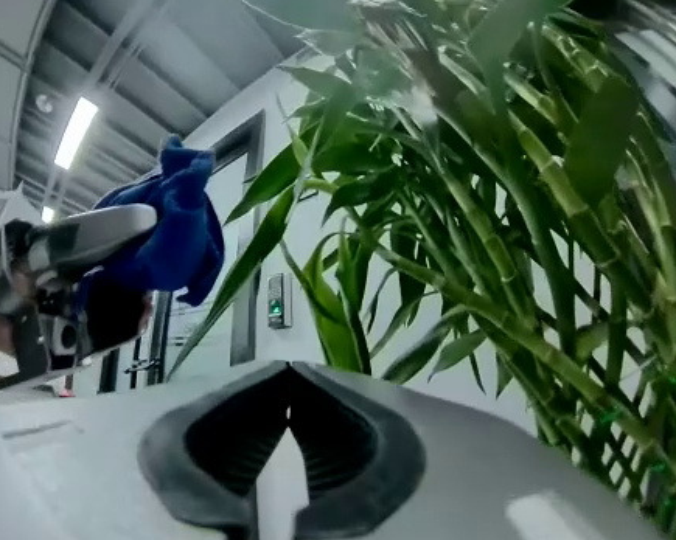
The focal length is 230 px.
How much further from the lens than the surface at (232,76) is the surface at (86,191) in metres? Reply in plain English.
0.62 m.
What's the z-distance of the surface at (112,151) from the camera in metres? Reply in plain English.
Approximately 1.76 m.
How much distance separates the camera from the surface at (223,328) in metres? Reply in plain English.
Looks like 0.94 m.
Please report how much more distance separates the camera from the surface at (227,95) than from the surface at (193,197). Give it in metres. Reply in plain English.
The surface at (227,95) is farther by 1.53 m.
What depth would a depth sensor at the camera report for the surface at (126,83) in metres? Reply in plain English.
1.19 m or so.
